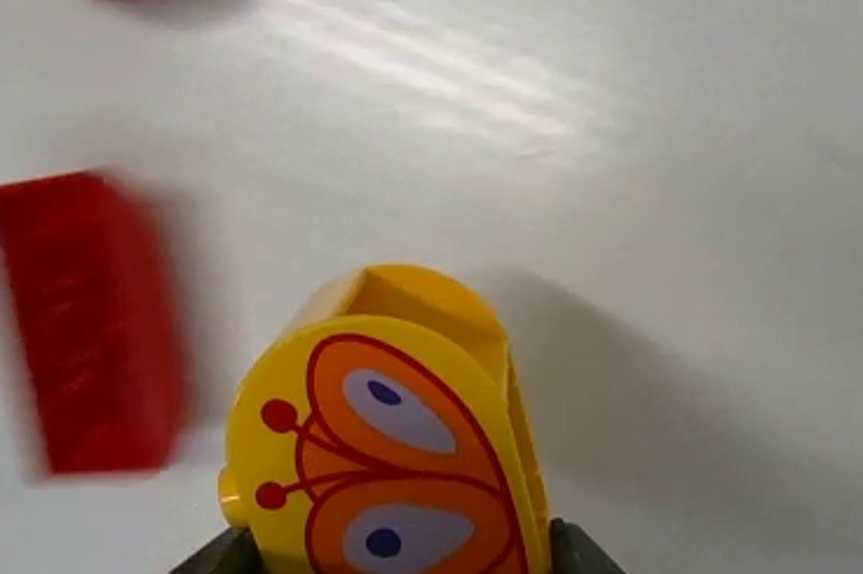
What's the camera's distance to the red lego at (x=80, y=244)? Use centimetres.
Estimated at 18.5 centimetres.
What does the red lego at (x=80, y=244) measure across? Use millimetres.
The red lego at (x=80, y=244): about 32 millimetres.
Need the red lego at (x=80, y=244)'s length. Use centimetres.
Around 6.1 centimetres long.
